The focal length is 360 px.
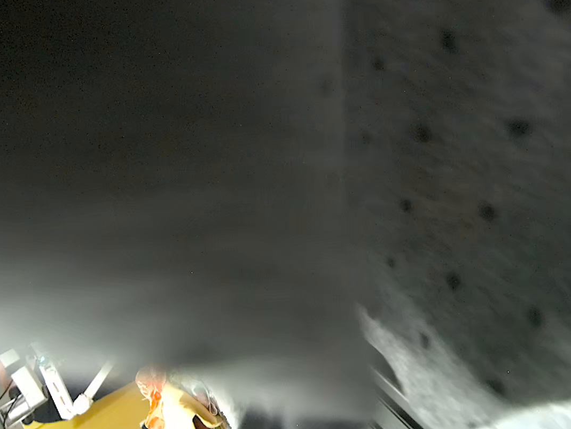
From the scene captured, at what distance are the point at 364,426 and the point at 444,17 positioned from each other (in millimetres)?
81

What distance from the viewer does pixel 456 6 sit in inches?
2.77

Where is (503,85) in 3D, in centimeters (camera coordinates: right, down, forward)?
(4.5, -2.5, 7.0)

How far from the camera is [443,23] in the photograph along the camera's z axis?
74 millimetres

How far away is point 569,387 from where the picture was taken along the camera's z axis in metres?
0.09

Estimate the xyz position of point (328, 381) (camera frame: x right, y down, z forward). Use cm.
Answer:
(1.0, 3.6, 8.9)

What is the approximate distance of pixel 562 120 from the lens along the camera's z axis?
64mm

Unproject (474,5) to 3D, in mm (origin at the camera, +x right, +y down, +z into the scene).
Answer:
(38, -39, 67)

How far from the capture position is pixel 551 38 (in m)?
0.06

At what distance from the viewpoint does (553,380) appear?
0.302ft

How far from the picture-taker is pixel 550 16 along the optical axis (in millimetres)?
58

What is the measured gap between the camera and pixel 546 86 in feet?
0.21

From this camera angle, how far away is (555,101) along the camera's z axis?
64 mm
